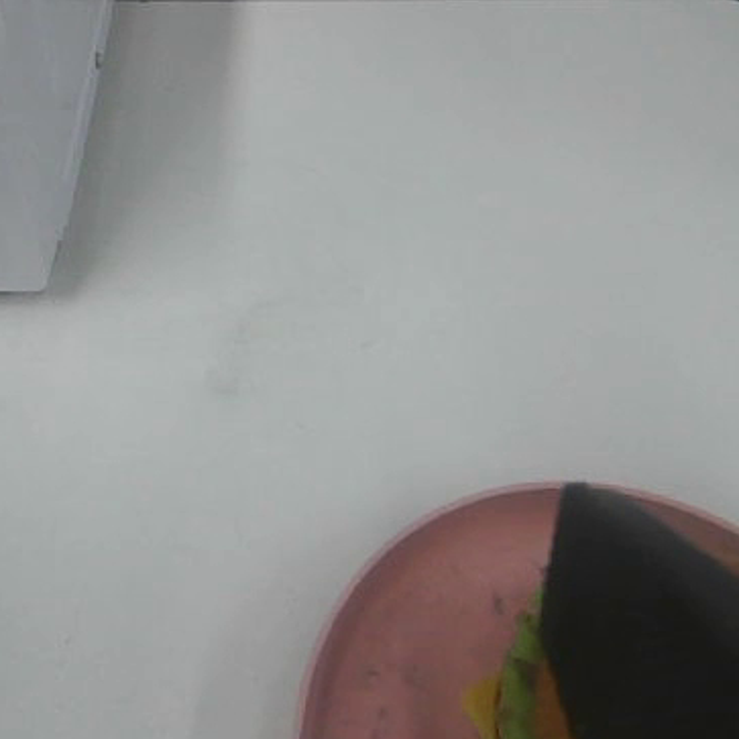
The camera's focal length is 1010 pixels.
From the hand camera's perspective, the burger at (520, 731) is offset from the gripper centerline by 15 cm down.
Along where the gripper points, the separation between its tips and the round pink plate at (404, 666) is 19 cm.
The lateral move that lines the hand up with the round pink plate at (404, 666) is 6 cm right.
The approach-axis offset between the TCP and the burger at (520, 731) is 13 cm.
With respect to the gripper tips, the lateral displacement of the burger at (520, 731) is 8 cm right.
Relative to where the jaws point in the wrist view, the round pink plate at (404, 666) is 18 cm down.
